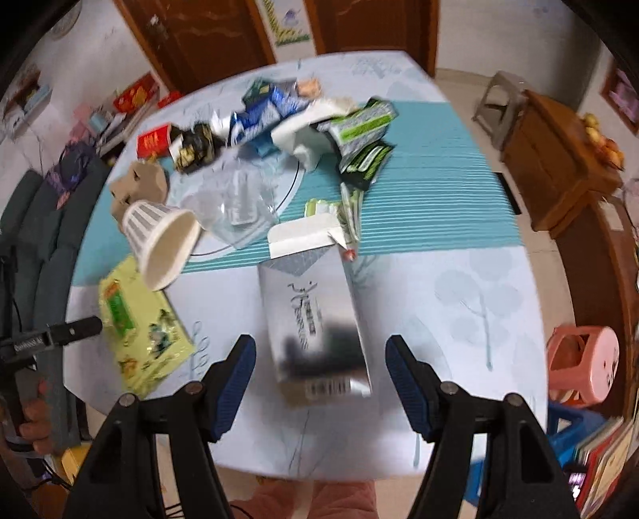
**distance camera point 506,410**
59 mm.

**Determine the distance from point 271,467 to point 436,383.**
153 mm.

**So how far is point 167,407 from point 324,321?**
106 mm.

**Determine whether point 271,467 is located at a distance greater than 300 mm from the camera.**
No.

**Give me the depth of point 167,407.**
67 mm.

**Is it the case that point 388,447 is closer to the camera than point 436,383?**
No.

